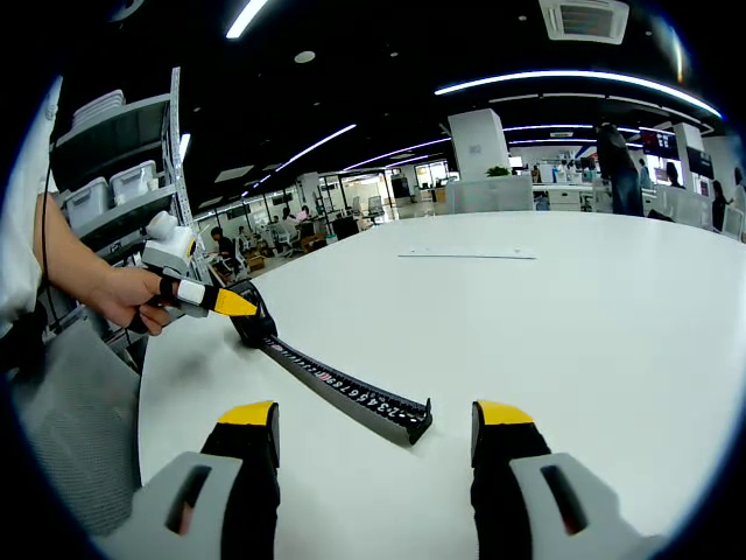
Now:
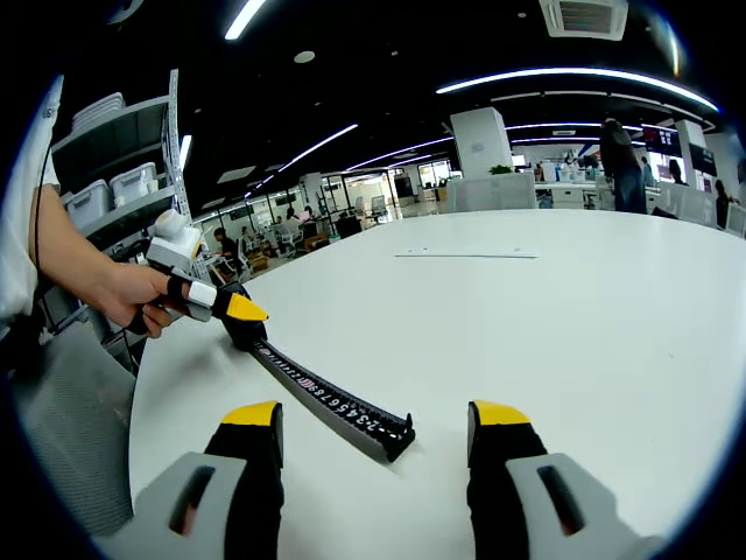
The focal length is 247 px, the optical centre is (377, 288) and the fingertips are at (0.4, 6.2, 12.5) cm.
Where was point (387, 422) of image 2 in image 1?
[407, 408]
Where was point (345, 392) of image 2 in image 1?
[364, 383]
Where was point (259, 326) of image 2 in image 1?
[269, 323]
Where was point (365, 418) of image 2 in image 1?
[385, 405]
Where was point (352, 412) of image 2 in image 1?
[372, 401]
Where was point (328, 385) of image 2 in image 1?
[346, 377]
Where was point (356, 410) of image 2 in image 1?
[375, 398]
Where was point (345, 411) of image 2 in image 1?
[365, 400]
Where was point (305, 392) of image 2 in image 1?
[324, 384]
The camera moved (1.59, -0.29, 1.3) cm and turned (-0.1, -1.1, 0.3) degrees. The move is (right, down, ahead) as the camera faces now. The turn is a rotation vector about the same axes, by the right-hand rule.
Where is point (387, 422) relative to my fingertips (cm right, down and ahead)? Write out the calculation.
Match in image 1: (407, 408)
Lens distortion: too large to triangulate
Depth by eye ≈ 13.0 cm
Right of the camera ≈ 0.6 cm
Down from the camera ≈ 7.9 cm
Offset = (right, down, depth) - fingertips = (0.6, 7.9, 13.0) - (0.4, 6.2, 12.5) = (0.2, 1.7, 0.5) cm
Between the fingers? maybe
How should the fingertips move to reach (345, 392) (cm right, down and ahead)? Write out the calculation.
Match in image 1: (364, 383)
Lens distortion: small
Corrected for the turn = (364, 383) rotated by (0.1, 1.1, -0.3) degrees = (369, 382)
Parallax in x = 369 - 345 = 24 px
Pixels from centre = 369 - 377 = -8 px
Depth = (focal length × move right - pixels from centre × move ahead) / parallax = (247 × 1.59 - (-8) × 1.3) / 24 = (392.73 - (-10.4)) / 24 = 403.13 / 24 = 16.8 cm
Right of the camera ≈ -2.3 cm
Down from the camera ≈ 7.6 cm
Offset = (right, down, depth) - fingertips = (-2.3, 7.6, 16.8) - (0.4, 6.2, 12.5) = (-2.7, 1.4, 4.3) cm
Between the fingers? no
